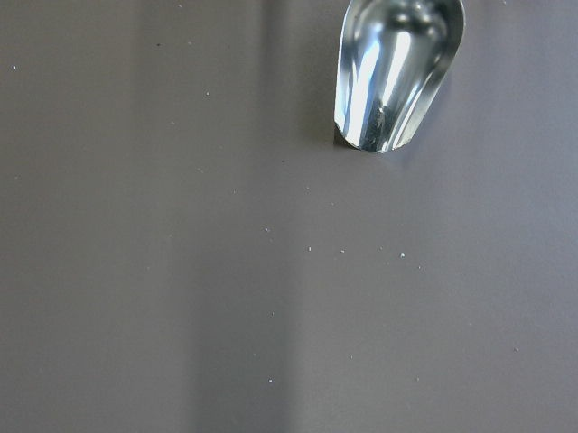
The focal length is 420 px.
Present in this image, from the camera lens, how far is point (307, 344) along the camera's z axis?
370 mm

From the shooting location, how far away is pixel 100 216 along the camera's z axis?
395 mm

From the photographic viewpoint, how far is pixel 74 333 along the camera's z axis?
1.275ft

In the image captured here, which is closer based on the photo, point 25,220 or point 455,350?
point 455,350

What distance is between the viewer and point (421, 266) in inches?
14.42

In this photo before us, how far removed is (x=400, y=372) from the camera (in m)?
0.361

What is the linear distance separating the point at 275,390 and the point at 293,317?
66mm

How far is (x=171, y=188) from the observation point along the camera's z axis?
15.41 inches

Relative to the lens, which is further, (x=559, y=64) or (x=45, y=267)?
(x=45, y=267)

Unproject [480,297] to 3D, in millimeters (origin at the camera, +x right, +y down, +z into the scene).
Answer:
(164, 71, 360)

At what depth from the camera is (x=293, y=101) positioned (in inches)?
15.28

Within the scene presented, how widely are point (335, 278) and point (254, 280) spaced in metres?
0.073

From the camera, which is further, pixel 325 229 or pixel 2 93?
pixel 2 93

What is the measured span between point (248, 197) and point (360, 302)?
0.138m

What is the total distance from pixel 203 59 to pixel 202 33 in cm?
2.6

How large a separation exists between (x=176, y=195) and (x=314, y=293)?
0.515 ft

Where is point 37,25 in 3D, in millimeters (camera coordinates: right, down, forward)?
(-254, -191, 417)

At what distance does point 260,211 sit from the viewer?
383 mm

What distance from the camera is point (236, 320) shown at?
1.236 ft

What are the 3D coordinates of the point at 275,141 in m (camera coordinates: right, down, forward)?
(-0.014, -0.069, 0.387)

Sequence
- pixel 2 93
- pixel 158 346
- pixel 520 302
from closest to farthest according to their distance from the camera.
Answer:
pixel 520 302 < pixel 158 346 < pixel 2 93

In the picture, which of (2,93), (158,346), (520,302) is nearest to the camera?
(520,302)

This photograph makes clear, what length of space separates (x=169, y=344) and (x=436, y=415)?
242 millimetres
